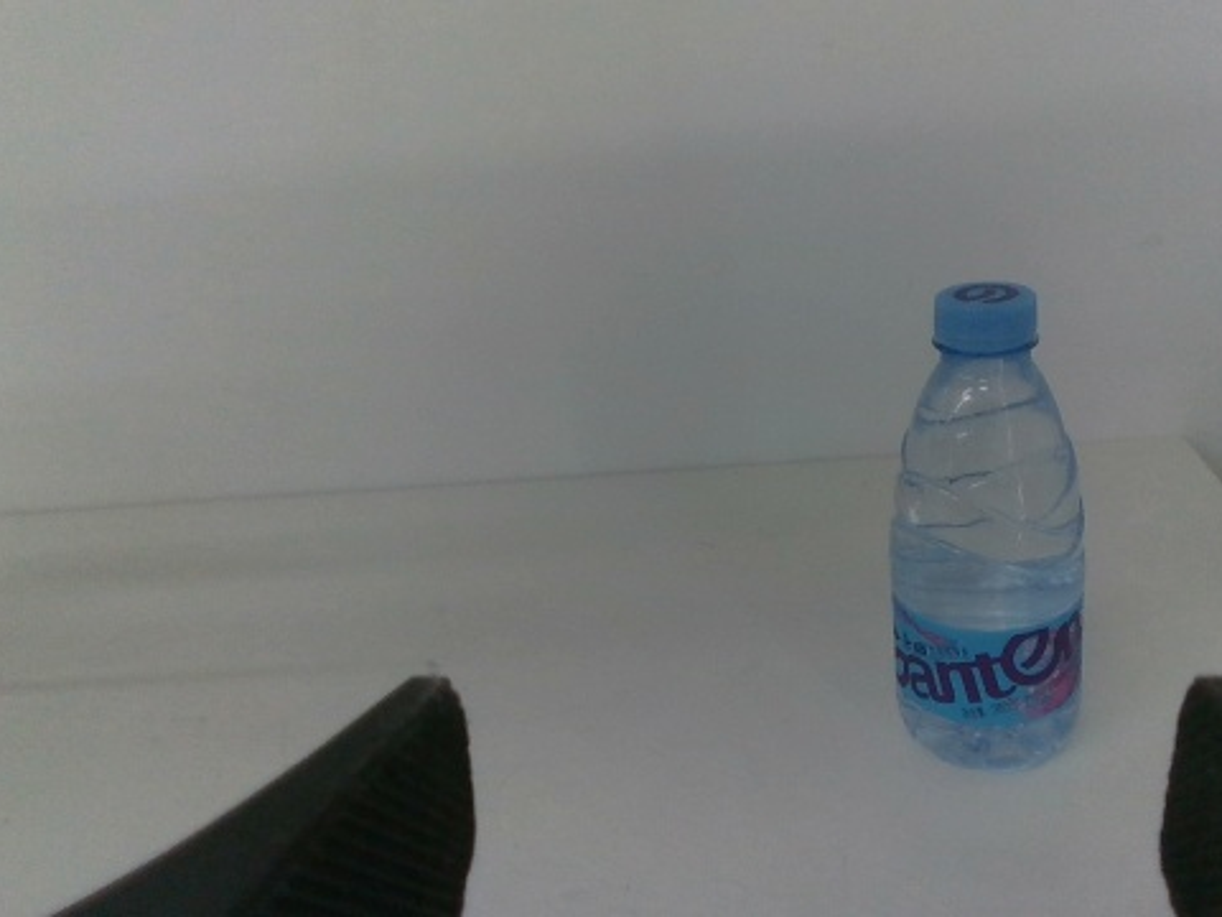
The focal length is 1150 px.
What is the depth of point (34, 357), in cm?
64.6
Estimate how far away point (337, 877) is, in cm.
8.7
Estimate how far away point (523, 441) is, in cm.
66.6
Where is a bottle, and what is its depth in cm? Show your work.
Position in the image: (989, 556)
Opposite edges: (987, 284), (987, 767)
Apparent size = 767 - 284 = 483 px
Actual size ≈ 16.8 cm
Depth = focal length · actual size / apparent size = 1150 · 16.8 / 483 = 40.0 cm
